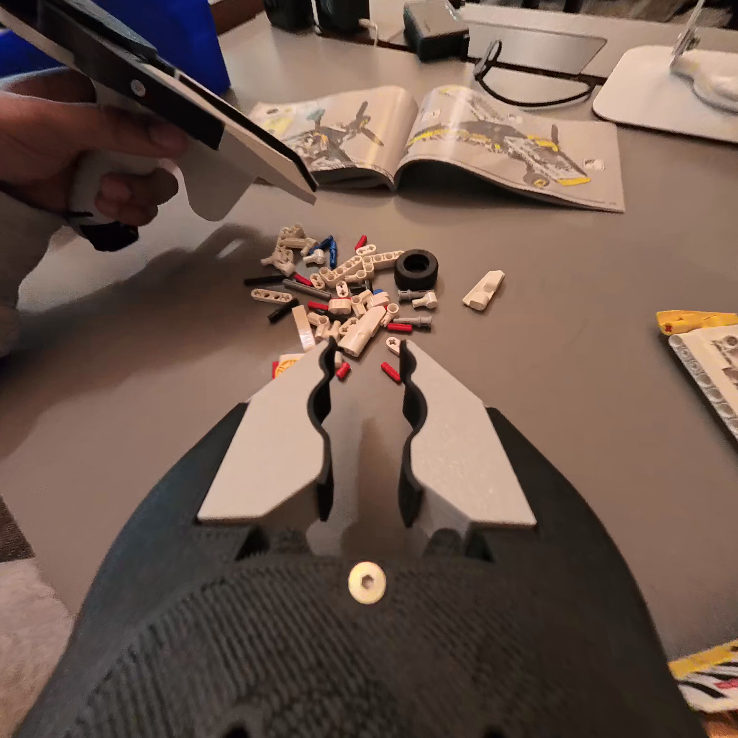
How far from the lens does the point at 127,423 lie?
0.612 feet

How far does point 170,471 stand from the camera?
72 mm

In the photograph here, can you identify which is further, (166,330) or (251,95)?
(251,95)

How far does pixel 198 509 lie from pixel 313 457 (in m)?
0.026

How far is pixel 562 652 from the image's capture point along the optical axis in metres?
0.043

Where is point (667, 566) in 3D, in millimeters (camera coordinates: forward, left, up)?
(131, -126, -83)

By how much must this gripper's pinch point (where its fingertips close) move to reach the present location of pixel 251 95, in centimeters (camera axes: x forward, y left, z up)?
(22.9, 14.5, 32.3)

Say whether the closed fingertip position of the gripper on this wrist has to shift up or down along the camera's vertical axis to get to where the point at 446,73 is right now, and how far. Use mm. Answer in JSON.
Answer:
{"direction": "up", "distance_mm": 333}

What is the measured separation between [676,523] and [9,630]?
0.298m

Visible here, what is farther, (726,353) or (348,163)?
(348,163)

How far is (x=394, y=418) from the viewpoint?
17.3 centimetres

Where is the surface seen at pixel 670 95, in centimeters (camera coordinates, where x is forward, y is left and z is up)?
(29.1, -28.3, 25.7)

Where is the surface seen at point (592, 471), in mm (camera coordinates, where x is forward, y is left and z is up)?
(151, -109, -50)

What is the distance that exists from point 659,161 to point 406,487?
353 mm

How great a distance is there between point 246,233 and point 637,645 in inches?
11.79

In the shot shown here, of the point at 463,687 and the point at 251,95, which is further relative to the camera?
the point at 251,95

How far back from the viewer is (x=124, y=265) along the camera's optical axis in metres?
0.255

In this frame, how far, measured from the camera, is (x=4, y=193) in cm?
17.8

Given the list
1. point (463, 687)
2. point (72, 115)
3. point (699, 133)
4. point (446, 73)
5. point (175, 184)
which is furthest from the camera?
point (446, 73)

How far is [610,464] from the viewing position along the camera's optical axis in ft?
0.498

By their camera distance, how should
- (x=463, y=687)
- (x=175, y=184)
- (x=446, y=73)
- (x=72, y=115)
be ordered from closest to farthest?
(x=463, y=687) < (x=72, y=115) < (x=175, y=184) < (x=446, y=73)

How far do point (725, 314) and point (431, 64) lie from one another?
418mm

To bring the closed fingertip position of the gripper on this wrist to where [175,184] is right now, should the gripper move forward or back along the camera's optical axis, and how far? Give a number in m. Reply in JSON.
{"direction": "forward", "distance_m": 0.062}

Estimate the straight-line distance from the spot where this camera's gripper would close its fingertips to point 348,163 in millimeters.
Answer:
195

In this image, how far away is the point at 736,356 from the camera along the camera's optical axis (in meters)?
0.158

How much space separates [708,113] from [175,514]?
1.550 feet

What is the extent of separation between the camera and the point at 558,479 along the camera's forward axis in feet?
0.235
